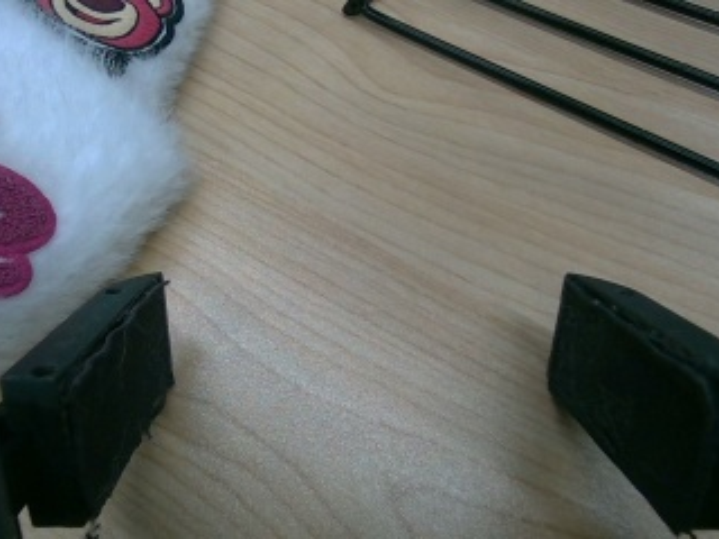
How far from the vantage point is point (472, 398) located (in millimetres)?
102

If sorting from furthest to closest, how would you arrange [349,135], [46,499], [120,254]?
1. [349,135]
2. [120,254]
3. [46,499]

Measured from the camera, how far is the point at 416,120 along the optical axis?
139 millimetres

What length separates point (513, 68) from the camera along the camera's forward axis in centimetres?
15.1

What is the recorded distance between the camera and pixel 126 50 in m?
0.136

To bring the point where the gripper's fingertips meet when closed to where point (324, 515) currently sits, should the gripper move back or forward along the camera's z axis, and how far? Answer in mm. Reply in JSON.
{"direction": "back", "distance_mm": 23}

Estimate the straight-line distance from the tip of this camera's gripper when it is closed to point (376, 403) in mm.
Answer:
25

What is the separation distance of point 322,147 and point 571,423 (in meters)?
0.088

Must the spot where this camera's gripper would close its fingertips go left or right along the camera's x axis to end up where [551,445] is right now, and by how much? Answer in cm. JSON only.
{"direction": "right", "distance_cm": 3.8}

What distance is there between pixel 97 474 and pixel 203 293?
5.3 centimetres

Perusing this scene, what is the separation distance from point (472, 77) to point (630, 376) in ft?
0.344

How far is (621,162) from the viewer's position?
0.444 feet

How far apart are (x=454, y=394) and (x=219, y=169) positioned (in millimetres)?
80

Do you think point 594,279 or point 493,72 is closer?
point 594,279

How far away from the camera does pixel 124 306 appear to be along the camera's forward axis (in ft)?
0.236

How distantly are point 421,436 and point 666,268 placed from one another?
0.236 ft

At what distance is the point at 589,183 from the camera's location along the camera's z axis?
0.131m

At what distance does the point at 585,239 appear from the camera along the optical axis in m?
0.123

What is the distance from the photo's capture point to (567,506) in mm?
94

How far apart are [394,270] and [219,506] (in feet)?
0.202

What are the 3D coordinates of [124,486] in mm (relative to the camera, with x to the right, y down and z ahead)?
(-45, 41, 89)

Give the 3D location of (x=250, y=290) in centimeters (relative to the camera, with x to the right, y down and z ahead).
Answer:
(-2.5, 0.5, 11.0)

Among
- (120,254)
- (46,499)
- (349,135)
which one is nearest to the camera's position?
(46,499)

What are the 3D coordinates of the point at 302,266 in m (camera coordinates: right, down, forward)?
(-0.014, -0.001, 0.114)

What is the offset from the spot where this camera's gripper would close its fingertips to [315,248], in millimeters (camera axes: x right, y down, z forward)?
(-10, -12, 4)

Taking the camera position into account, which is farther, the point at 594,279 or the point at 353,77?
the point at 353,77

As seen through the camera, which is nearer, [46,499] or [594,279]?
[46,499]
